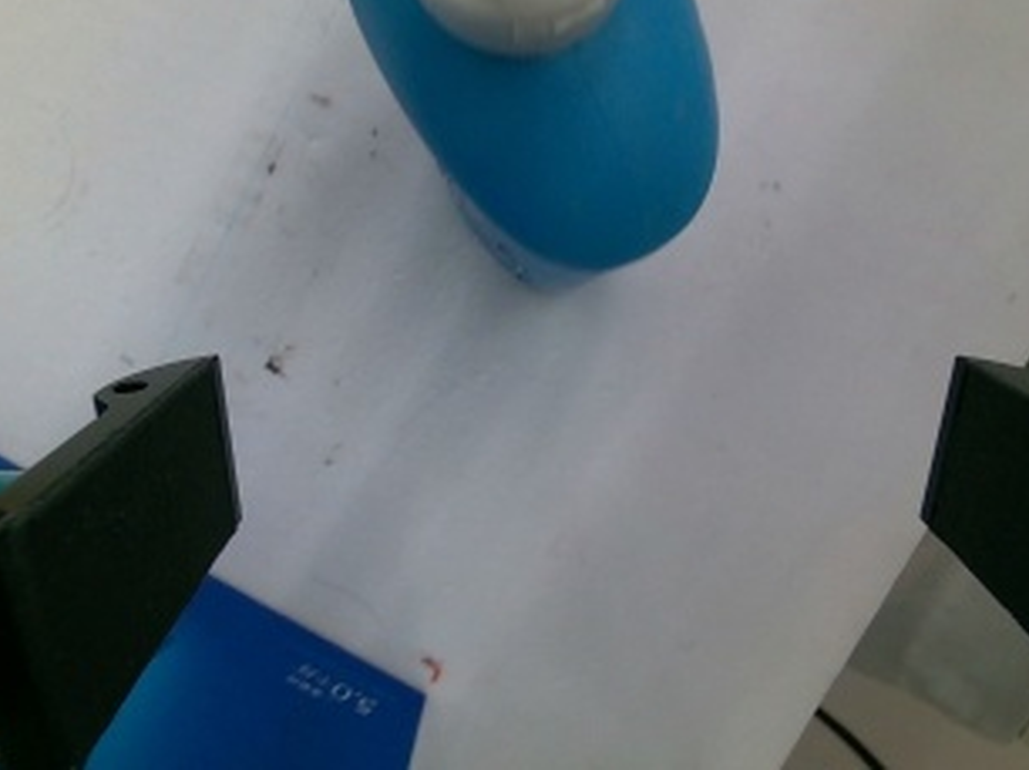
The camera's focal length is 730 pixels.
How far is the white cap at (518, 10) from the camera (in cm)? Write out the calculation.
Physical span ≈ 2.4 cm
Opposite edges: (428, 10), (610, 10)
Span in the image = 610 - 428 = 182 px
Depth = focal length × physical span / span in the image = 730 × 2.4 / 182 = 9.6 cm
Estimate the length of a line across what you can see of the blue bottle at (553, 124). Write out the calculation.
Physical span ≈ 5.1 cm
Opposite edges: (415, 124), (714, 124)
Span in the image = 714 - 415 = 299 px
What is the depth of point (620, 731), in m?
0.297
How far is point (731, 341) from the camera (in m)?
0.284
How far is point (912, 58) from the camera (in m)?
0.276
